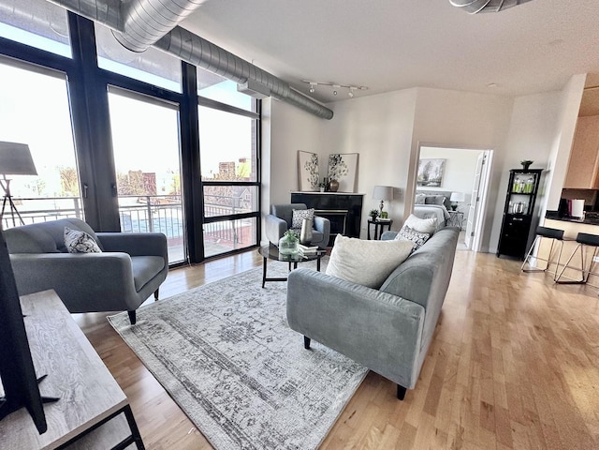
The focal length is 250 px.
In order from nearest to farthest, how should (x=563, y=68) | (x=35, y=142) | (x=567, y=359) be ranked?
(x=567, y=359), (x=35, y=142), (x=563, y=68)

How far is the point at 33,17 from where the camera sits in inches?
87.0

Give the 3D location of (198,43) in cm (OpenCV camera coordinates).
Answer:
(-104, -187, 262)

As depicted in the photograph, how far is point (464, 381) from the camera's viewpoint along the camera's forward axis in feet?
5.52

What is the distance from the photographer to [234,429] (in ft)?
4.26

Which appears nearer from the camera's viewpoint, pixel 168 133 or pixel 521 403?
pixel 521 403

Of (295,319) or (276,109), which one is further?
(276,109)

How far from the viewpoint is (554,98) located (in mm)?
4109

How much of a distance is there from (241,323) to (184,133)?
103 inches

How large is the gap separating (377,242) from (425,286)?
40 cm

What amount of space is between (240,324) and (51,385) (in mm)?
1293

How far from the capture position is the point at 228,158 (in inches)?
160

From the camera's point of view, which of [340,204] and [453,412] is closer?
[453,412]

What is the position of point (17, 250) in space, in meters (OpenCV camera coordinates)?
(-2.02, 0.18, 1.81)

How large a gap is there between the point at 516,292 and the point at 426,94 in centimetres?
331

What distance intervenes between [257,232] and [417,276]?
3.64 metres

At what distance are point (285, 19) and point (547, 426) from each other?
3.68m

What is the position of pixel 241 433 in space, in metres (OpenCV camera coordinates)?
(-0.29, 1.05, 1.28)

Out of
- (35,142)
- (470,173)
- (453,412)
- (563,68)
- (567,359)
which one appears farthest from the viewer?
(470,173)

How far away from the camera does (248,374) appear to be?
165cm

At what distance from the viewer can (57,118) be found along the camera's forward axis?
2.46 meters

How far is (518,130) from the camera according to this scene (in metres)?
4.44

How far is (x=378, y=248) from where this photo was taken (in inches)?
63.7
